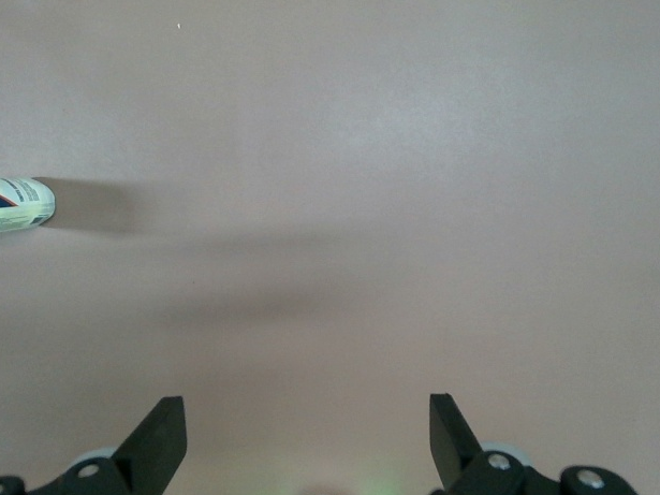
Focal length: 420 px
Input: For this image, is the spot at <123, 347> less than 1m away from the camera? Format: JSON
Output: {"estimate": true}
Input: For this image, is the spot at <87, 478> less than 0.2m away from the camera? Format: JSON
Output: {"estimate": true}
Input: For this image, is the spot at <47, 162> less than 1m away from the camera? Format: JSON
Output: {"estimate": true}
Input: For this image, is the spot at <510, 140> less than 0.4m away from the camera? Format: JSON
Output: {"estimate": false}
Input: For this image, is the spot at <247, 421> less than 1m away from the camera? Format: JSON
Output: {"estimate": true}
